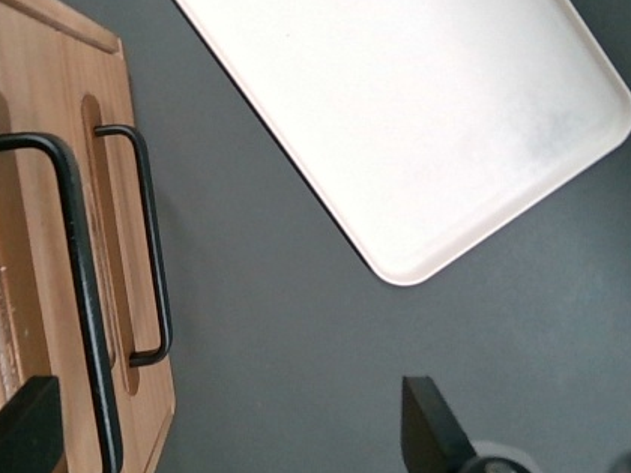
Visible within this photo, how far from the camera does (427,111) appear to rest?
51.0 centimetres

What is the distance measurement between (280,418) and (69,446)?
299mm

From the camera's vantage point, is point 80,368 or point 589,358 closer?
point 80,368

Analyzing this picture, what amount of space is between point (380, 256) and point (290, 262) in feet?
0.266

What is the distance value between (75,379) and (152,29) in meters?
0.313

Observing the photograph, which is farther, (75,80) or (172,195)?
(172,195)

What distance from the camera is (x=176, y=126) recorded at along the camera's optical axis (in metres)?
0.497

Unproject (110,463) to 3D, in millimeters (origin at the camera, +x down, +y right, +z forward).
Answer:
(100, -91, 256)

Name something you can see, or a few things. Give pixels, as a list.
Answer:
- long black wire handle [84, 308]

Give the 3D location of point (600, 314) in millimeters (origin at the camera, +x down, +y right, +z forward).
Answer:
(70, 257, 558)

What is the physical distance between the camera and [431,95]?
507 millimetres

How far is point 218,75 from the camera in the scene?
49.0 cm

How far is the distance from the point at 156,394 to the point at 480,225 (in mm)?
314

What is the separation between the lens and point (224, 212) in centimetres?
51.6

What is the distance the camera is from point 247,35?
0.484 m

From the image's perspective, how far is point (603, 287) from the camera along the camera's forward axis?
0.553 metres

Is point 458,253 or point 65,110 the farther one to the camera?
point 458,253

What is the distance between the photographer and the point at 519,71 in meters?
0.509
